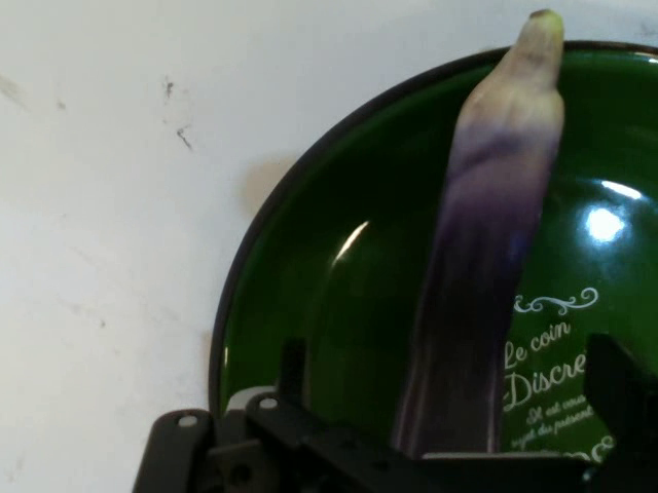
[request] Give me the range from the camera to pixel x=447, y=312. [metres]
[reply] 0.191 m
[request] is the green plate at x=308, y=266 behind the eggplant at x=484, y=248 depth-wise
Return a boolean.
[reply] true
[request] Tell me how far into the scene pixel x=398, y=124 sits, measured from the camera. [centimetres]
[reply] 20.5 cm
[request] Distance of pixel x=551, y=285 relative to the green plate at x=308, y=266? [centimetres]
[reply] 8.5 cm
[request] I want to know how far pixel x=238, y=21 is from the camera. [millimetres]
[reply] 234 mm
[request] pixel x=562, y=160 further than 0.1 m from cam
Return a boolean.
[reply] true
